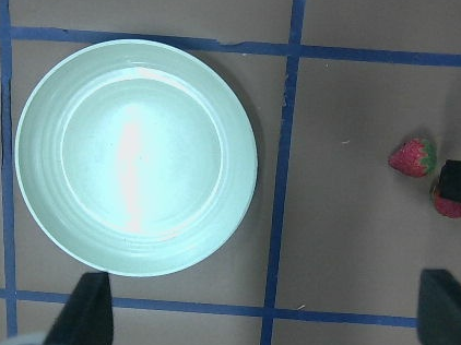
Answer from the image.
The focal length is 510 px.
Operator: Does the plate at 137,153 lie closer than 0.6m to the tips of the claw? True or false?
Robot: true
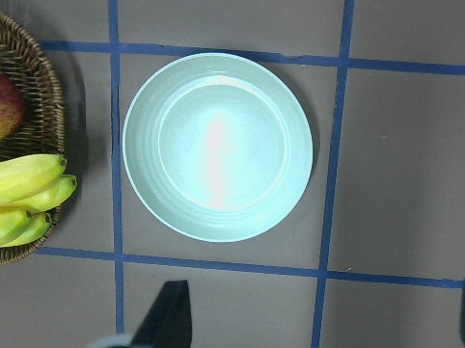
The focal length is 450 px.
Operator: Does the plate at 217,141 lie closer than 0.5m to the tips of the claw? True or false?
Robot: true
